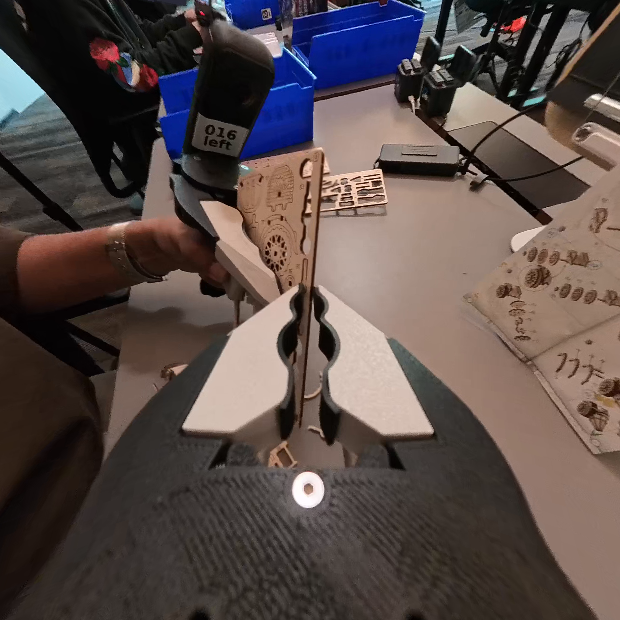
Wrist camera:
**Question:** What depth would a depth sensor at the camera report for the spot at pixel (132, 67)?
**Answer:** Approx. 754 mm

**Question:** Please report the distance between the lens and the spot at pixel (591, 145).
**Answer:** Approx. 218 mm

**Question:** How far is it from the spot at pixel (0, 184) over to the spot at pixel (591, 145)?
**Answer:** Approx. 3559 mm

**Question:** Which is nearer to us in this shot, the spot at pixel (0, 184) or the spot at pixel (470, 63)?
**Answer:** The spot at pixel (470, 63)

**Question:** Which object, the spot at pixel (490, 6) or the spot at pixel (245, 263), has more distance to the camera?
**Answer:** The spot at pixel (490, 6)

